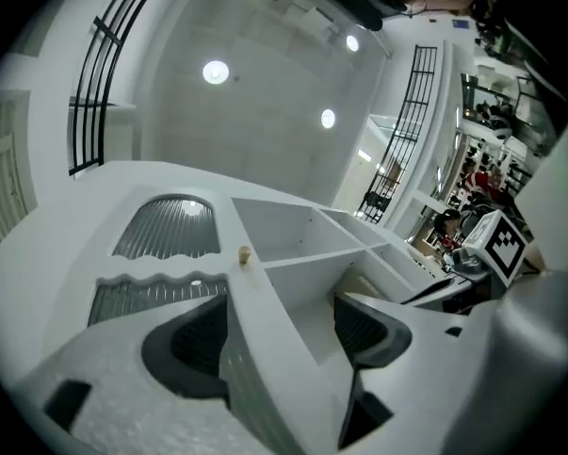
Is the gap between the camera and the spot at (346,147) smaller than 10 m? Answer: Yep.
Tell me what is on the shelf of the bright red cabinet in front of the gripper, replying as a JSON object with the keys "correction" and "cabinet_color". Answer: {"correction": "The cabinet in front of the gripper is not red.", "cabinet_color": "white"}
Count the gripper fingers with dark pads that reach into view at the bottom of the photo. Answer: There are two gripper fingers in view.
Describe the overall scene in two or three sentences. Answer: A wide-angle camera looks past dark gripper fingers at a white cabinet with open compartments and ribbed, see-through panels. Above it is a pale ceiling with lights and black metal railings, and a busy, cluttered area is visible off to the right.
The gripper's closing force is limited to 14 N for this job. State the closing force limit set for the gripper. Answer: 14 N
